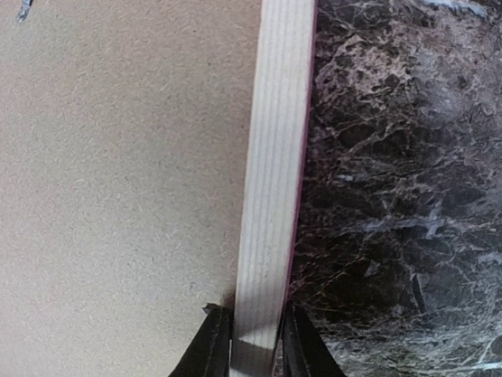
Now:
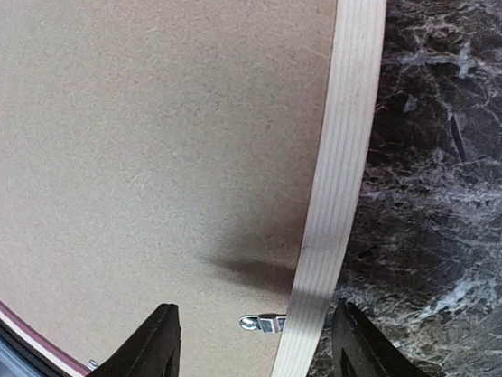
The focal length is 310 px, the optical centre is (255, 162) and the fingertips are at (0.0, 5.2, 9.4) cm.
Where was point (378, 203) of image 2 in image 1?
[337, 351]
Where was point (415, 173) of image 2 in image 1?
[374, 326]
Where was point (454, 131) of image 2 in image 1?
[415, 288]
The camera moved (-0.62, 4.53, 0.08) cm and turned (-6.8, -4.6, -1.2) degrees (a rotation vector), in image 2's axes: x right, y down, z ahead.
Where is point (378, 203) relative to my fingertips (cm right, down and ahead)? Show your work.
In image 1: (337, 351)
Lens distortion: too large to triangulate
Estimated depth ≈ 10.4 cm
Right of the camera ≈ 4.4 cm
Down from the camera ≈ 1.5 cm
Offset = (right, down, depth) − fingertips = (4.4, 1.5, 10.4) − (0.0, 5.2, 9.4) = (4.4, -3.7, 1.0) cm
Would the fingertips close on that exact spot? no
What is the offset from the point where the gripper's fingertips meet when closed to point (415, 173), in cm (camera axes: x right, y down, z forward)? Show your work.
In image 1: (374, 326)
Lens distortion: too large to triangulate
Estimated depth ≈ 9.8 cm
Right of the camera ≈ 5.6 cm
Down from the camera ≈ 0.4 cm
Offset = (right, down, depth) − fingertips = (5.6, 0.4, 9.8) − (0.0, 5.2, 9.4) = (5.6, -4.8, 0.4) cm
Would the fingertips close on that exact spot? no
